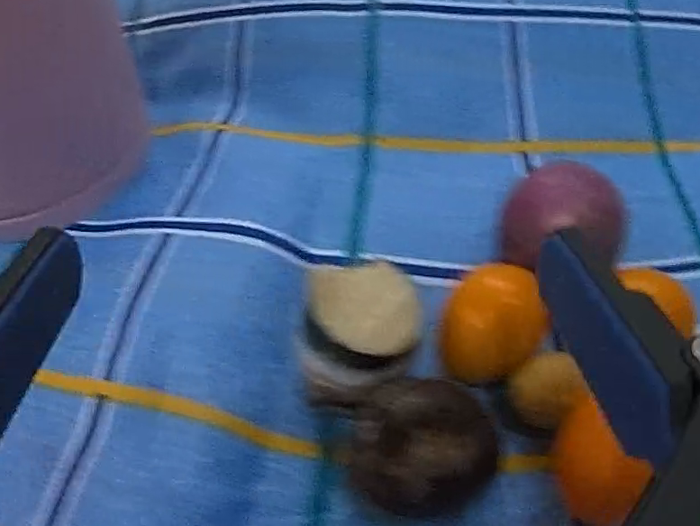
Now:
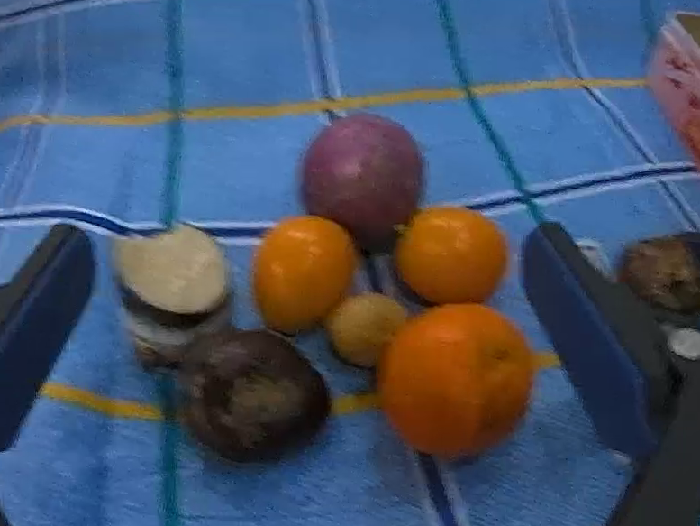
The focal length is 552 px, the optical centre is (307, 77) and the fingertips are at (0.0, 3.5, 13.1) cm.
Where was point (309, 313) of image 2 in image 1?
[494, 367]
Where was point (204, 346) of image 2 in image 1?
[386, 390]
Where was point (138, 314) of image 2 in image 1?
[320, 349]
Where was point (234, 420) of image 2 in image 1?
[404, 472]
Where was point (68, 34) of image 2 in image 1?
[256, 43]
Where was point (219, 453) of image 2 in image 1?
[376, 501]
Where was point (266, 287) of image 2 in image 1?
[453, 334]
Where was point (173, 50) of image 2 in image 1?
[368, 72]
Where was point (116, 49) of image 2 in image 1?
[307, 64]
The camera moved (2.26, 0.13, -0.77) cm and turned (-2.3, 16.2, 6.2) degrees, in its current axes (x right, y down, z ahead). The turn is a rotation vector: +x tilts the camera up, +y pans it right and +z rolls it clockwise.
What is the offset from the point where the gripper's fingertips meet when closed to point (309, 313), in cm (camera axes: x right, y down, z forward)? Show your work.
Match in image 1: (494, 367)
Lens distortion: too large to triangulate
Depth by eye: about 16.9 cm
Right of the camera: about 0.1 cm
Down from the camera: about 7.7 cm
From the fingertips = (right, down, depth) - fingertips = (0.1, 7.7, 16.9) - (0.0, 3.5, 13.1) = (0.1, 4.2, 3.8) cm
Between the fingers? no
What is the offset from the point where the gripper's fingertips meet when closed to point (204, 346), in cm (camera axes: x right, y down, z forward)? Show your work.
Match in image 1: (386, 390)
Lens distortion: too large to triangulate
Depth by eye: about 14.7 cm
Right of the camera: about -3.1 cm
Down from the camera: about 7.9 cm
From the fingertips = (right, down, depth) - fingertips = (-3.1, 7.9, 14.7) - (0.0, 3.5, 13.1) = (-3.1, 4.4, 1.6) cm
Between the fingers? no
